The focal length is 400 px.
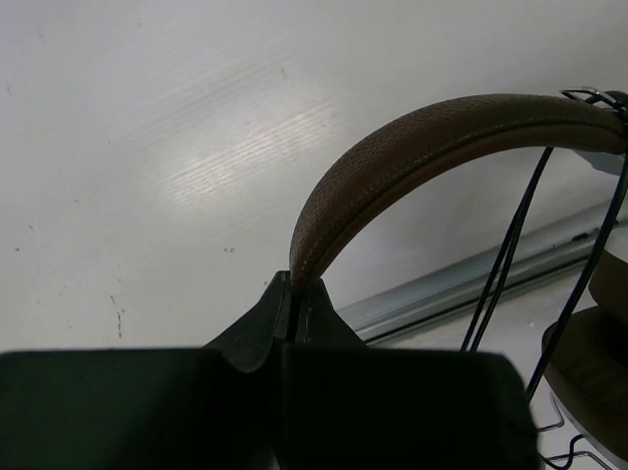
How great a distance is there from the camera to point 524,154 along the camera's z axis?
28.3cm

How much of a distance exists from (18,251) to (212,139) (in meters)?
0.203

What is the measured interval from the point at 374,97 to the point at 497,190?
0.373ft

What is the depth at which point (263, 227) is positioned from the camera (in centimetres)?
31.5

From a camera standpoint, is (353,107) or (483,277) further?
(483,277)

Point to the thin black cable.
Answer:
(507, 260)

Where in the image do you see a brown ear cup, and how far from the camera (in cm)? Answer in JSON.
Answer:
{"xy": [598, 380], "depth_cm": 15.3}

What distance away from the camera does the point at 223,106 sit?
29.5 cm

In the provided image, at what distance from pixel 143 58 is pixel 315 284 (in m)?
0.257

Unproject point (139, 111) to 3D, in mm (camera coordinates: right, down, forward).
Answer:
(-133, -95, 302)

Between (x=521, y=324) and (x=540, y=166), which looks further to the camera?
(x=521, y=324)

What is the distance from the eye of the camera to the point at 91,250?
334 millimetres

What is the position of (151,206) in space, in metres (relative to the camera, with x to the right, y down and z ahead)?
(-0.131, -0.023, 0.320)

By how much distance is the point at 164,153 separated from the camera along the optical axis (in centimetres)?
30.8

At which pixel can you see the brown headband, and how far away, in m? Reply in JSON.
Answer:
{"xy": [427, 135], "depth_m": 0.107}

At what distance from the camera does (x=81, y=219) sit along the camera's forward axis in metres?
0.328

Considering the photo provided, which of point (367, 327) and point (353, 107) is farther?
point (367, 327)

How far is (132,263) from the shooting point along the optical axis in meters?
0.333

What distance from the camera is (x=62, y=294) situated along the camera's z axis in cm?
34.7

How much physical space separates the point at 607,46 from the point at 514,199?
115mm
